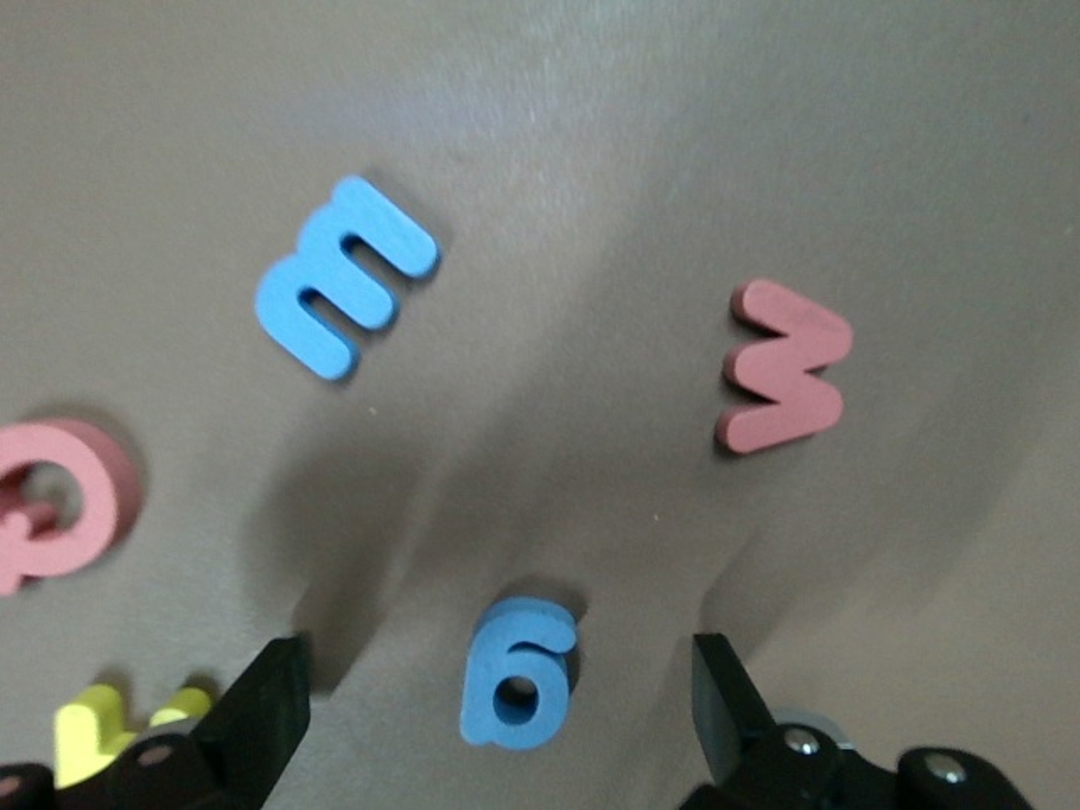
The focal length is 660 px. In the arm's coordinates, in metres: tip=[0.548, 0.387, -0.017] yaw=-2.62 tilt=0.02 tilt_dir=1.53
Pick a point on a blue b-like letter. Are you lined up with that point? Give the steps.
Blue b-like letter: at (520, 672)
Going straight down, the gripper lands at: (500, 645)
Offset right in the image ≈ 0.005 m
Offset up in the image ≈ 0.003 m
Image right, in the arm's axes = (cos(yaw), sin(yaw)) = (cos(-2.62), sin(-2.62)) = (-0.867, -0.498)
Image up, in the arm's axes = (-sin(yaw), cos(yaw)) = (0.498, -0.867)
Move = offset right × image right + offset up × image up = 0.005 × (-0.867, -0.498) + 0.003 × (0.498, -0.867) = (-0.003, -0.005) m
Target = tip + move = (0.548, 0.387) + (-0.003, -0.005) = (0.545, 0.382) m
Distance to move = √((-0.003)² + (-0.005)²) = 0.006 m
Lined up (within 0.02 m)? 0.006 < 0.02, so yes
